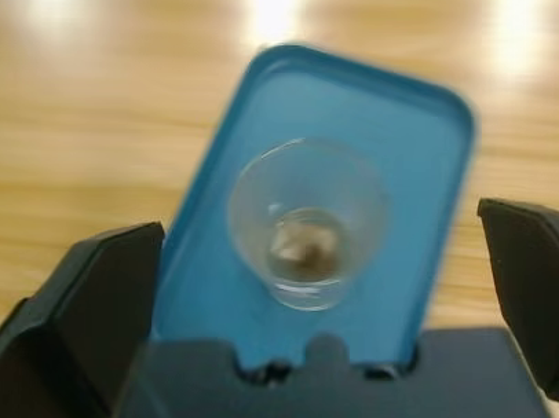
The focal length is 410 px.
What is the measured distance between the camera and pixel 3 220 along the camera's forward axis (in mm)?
285

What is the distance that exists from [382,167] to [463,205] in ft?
0.20

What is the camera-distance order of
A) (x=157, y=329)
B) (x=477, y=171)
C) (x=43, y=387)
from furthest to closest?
(x=477, y=171)
(x=157, y=329)
(x=43, y=387)

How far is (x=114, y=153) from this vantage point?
11.76 inches

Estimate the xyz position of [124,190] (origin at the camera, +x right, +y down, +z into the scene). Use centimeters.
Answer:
(-10.3, -1.2, 28.7)

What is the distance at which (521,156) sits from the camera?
0.28m

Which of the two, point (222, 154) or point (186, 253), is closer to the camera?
point (186, 253)

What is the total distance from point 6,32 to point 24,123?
87 millimetres

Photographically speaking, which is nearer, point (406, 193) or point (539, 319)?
point (539, 319)

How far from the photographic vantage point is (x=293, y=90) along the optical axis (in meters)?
0.31

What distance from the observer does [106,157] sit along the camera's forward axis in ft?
0.98

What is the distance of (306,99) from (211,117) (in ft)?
0.23

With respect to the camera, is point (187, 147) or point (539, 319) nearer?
point (539, 319)

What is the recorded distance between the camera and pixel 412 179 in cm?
27.3

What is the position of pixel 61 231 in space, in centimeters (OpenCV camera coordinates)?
(-14.2, 1.6, 28.0)

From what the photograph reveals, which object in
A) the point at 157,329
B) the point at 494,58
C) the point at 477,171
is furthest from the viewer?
the point at 494,58

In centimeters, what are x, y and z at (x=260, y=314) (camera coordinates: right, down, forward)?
(-1.2, 6.5, 24.8)

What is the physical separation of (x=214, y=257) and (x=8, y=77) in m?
0.21

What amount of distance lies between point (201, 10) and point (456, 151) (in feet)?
0.73

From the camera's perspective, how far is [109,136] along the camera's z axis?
0.30m

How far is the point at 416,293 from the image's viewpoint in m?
0.24

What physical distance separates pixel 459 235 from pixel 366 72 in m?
0.13

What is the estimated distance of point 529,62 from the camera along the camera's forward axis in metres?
0.30
